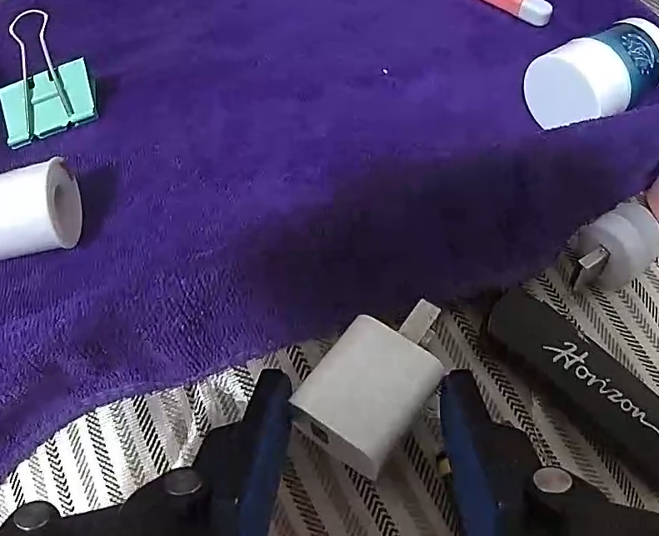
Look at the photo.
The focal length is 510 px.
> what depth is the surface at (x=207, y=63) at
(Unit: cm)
20.8
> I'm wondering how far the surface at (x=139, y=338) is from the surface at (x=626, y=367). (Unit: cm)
13.1
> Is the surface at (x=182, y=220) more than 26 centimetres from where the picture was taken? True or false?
False.
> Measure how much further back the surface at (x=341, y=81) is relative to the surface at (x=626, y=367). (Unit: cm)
7.2
